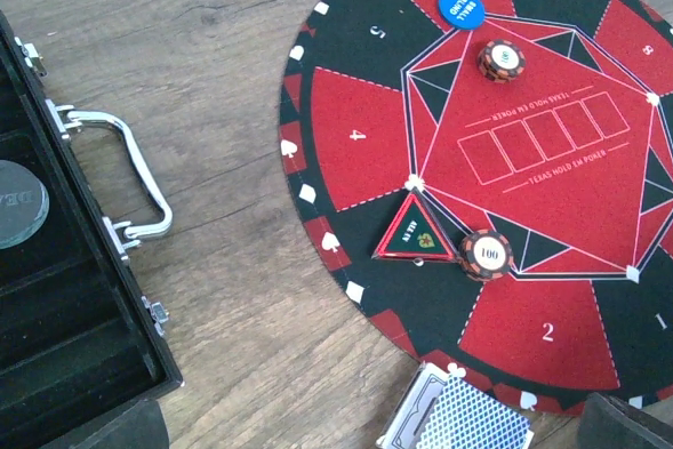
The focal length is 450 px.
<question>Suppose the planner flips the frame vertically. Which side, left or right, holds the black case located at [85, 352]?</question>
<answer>left</answer>
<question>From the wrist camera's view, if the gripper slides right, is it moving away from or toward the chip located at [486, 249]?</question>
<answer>toward</answer>
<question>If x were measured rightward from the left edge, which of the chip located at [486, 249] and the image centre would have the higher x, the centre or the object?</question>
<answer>the object</answer>
